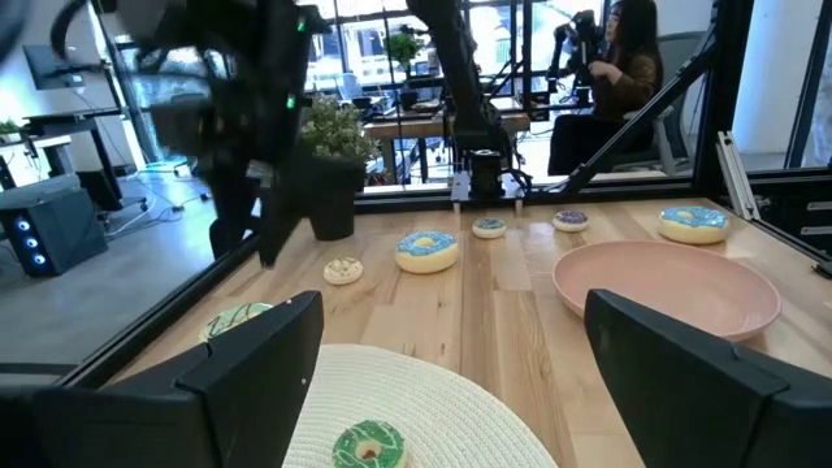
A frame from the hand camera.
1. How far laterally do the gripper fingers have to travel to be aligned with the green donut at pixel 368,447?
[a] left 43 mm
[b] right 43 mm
a
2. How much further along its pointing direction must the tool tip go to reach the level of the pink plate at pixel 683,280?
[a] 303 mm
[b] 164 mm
a
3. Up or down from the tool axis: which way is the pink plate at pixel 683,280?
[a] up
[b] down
b
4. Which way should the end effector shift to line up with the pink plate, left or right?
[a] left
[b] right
b
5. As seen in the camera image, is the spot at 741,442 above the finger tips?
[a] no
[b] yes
a
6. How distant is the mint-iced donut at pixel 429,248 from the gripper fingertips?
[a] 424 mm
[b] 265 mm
a
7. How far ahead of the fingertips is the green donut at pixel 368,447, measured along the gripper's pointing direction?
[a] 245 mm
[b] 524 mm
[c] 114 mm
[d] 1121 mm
c
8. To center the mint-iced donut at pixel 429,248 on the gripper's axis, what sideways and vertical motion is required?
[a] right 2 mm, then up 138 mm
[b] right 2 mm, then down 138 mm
b
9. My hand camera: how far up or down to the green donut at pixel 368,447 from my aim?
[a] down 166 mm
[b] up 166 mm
a
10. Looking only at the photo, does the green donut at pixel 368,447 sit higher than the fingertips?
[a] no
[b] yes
a
